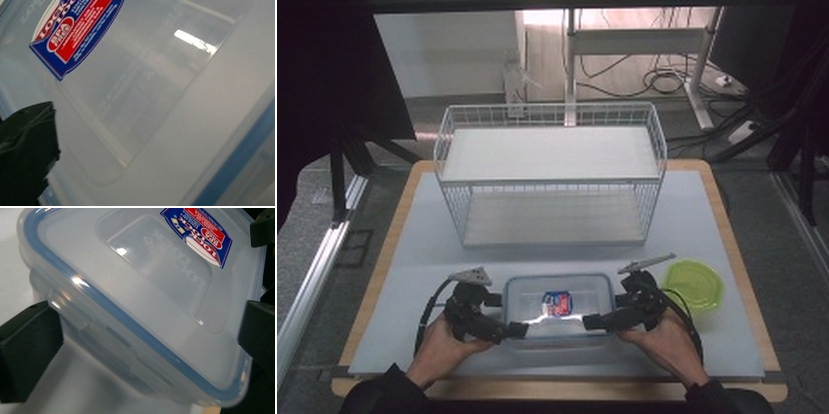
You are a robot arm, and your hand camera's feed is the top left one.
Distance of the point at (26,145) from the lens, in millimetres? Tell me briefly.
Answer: Around 74 mm.
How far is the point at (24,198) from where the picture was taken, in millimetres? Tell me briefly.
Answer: Estimated at 73 mm.
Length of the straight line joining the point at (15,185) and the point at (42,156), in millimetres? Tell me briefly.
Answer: Best guess: 11 mm.
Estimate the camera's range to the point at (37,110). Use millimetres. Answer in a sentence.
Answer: I'd estimate 85 mm.
